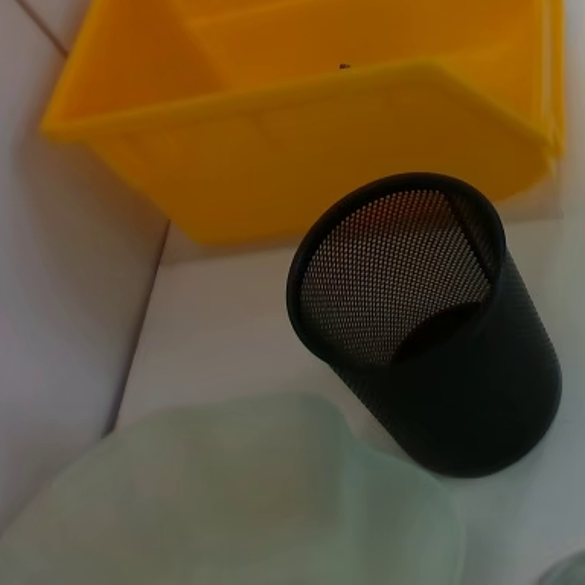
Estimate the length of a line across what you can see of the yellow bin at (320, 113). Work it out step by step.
Real size ≈ 25.0 cm
Edge pixels: (50, 99), (561, 7)
Size in pixels = √((561 − 50)² + (99 − 7)²) = 519 px
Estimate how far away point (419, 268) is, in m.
0.392
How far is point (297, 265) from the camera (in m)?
0.341
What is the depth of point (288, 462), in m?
0.376
